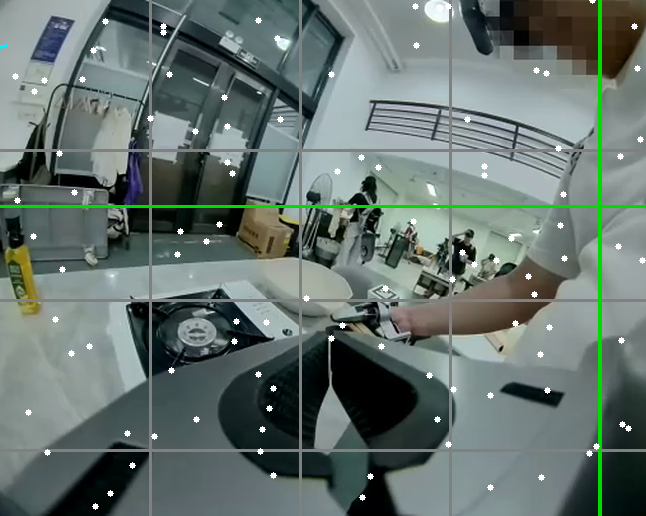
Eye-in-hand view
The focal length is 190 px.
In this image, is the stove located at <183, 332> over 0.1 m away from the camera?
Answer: yep
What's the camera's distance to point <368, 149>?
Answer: Roughly 3.76 m.
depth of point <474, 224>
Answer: Looks like 4.70 m.
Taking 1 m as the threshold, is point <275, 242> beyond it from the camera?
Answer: yep
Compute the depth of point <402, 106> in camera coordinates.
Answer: Roughly 3.20 m.
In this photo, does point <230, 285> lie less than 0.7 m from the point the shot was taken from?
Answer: yep
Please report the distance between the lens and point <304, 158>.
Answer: Somewhere near 3.24 m.
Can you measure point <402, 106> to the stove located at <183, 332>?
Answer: Straight line: 4.85 m.
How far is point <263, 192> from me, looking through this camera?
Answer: It's about 3.20 m away.
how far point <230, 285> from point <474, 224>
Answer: About 6.41 m.
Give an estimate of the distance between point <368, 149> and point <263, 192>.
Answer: Around 2.44 m, point to point.
